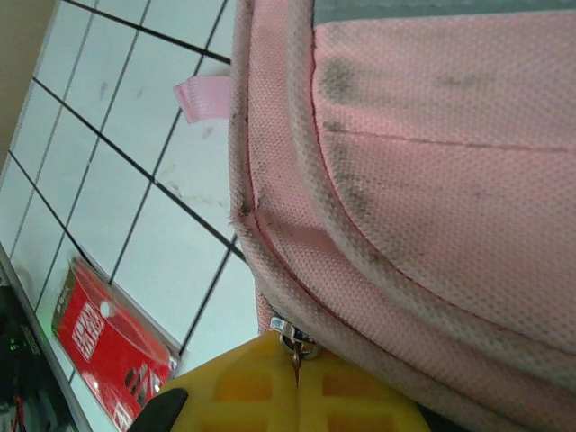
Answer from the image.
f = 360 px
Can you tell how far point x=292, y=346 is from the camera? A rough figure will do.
8 cm
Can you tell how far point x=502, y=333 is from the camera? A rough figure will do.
6 cm
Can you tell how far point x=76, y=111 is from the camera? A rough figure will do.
36 cm
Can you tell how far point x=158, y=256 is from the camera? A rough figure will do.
25 cm
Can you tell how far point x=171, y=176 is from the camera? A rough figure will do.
26 cm
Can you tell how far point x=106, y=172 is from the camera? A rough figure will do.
31 cm
